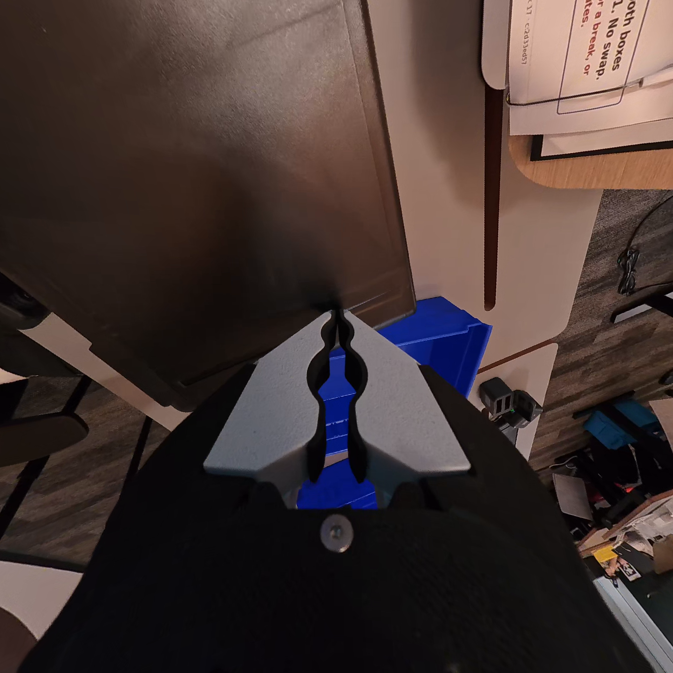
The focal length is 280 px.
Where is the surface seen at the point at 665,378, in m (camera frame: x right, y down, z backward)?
(2.966, 0.381, -2.546)

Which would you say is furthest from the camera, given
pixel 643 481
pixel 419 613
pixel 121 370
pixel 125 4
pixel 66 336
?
pixel 643 481

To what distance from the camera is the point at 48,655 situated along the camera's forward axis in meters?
0.04

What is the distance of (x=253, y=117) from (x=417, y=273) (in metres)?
0.34

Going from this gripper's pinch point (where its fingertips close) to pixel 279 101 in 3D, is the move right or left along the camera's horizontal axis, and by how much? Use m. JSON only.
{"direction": "left", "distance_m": 0.020}

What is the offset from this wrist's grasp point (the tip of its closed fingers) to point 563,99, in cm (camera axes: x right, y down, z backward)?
(15.6, -14.9, -4.1)

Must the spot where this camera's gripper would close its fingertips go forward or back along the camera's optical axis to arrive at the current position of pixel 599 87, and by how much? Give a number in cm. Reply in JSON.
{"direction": "forward", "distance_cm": 3.0}

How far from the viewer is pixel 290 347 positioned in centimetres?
10.2

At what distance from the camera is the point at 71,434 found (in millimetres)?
492

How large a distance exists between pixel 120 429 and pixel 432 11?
72.95 inches

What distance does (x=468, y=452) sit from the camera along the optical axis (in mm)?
67

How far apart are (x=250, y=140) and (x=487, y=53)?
12.35 inches

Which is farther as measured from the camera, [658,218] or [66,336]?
[658,218]

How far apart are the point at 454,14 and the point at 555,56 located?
132 mm

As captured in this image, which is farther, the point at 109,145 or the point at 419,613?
the point at 109,145

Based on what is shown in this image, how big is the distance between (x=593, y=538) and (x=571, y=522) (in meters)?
0.38

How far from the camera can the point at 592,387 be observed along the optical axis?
236.1cm

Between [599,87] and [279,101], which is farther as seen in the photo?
[599,87]

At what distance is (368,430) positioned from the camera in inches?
2.85

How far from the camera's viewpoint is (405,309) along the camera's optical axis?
0.17m

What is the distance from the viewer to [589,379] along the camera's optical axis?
226.9cm

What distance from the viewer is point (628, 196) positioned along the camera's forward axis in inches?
50.68

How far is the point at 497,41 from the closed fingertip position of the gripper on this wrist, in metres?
0.32

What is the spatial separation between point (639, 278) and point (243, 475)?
2417 millimetres

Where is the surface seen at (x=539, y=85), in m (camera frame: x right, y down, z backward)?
(0.140, -0.174, -0.195)

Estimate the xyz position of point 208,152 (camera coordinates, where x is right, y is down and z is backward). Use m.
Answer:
(-0.046, -0.065, -0.100)

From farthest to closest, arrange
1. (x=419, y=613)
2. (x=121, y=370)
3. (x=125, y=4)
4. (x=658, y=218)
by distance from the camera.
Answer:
(x=658, y=218) → (x=121, y=370) → (x=125, y=4) → (x=419, y=613)
